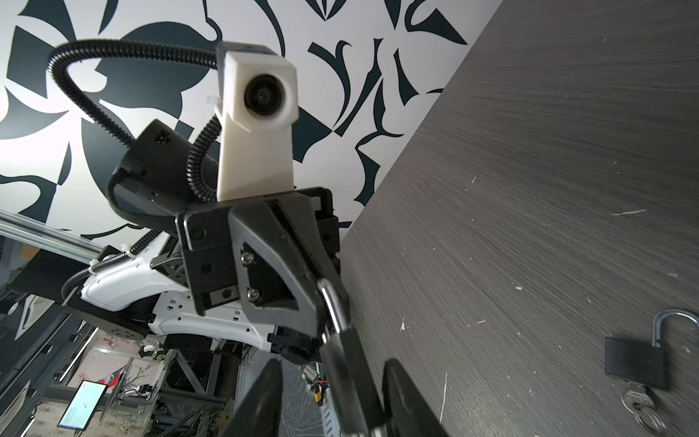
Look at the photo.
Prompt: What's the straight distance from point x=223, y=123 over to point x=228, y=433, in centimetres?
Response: Estimated: 12.9 centimetres.

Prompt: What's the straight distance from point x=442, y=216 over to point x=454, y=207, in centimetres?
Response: Estimated: 2.5 centimetres.

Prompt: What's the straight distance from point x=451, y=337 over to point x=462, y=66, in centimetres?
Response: Estimated: 52.3 centimetres.

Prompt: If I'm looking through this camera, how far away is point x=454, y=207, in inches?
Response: 17.5 inches from the camera.

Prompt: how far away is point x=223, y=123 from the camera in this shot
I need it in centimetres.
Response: It's roughly 13.8 centimetres from the lens.

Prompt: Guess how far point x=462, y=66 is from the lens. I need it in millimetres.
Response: Roughly 590 millimetres.

